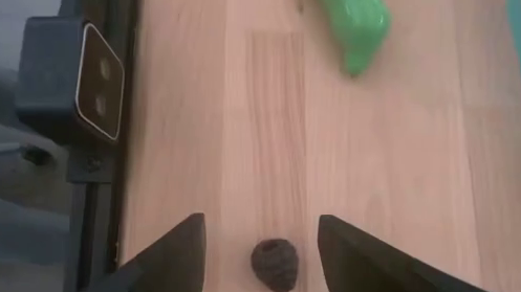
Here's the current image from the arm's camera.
> Is the dark berry located at (276,265) inside 2.3 cm of the manipulator's finger tips?
nope
